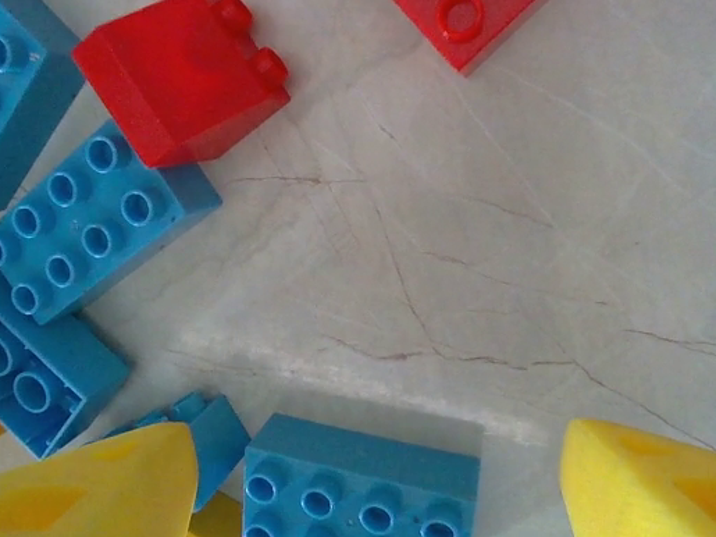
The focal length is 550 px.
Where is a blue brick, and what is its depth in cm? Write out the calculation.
Pixel: (360, 490)
Edge pixels: (243, 479), (473, 529)
Span in the image = √((473 - 243)² + (529 - 479)²) = 235 px
Real span ≈ 6.1 cm
Distance = focal length × real span / span in the image = 550 × 6.1 / 235 = 14.3 cm
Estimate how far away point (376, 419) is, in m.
0.159
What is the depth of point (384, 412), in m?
0.158
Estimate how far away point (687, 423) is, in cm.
13.7
